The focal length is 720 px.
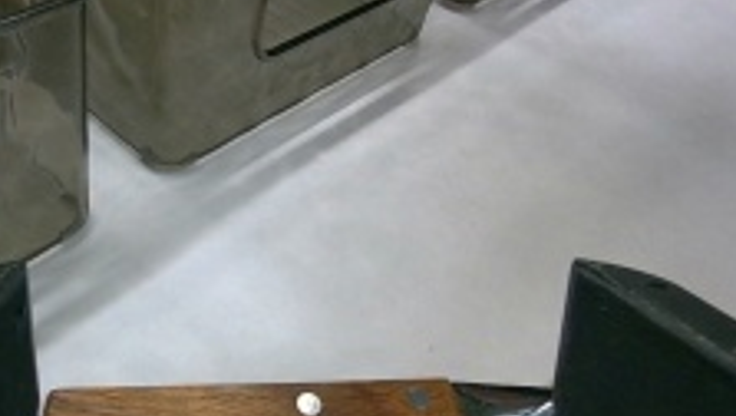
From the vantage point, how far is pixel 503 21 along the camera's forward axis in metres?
0.353

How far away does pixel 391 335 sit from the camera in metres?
0.203

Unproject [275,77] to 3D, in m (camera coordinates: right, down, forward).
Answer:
(-0.032, -0.043, 0.241)

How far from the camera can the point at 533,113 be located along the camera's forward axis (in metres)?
0.303

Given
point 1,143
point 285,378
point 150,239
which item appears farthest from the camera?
point 150,239

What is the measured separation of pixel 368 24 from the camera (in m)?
0.274

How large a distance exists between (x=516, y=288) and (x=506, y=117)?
90 millimetres

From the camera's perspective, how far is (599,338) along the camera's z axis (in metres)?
0.094

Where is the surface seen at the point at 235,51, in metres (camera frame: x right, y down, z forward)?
(-0.040, -0.047, 0.215)

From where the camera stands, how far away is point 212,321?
190 mm

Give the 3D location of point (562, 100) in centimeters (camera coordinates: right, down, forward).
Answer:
(7.7, -4.3, 31.5)

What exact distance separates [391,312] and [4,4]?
5.33 inches

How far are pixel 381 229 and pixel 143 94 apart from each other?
0.085 meters

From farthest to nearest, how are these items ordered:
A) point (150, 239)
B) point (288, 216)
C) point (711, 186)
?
point (711, 186), point (288, 216), point (150, 239)

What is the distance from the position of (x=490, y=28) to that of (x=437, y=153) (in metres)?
0.102

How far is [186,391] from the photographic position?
162 mm

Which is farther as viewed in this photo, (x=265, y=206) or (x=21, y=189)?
(x=265, y=206)

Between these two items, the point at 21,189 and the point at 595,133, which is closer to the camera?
the point at 21,189

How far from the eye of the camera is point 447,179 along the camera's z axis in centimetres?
25.9

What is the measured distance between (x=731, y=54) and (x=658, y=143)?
104mm

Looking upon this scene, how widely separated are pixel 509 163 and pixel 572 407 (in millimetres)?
183

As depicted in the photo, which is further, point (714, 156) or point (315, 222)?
point (714, 156)

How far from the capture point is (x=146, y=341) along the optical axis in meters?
0.180
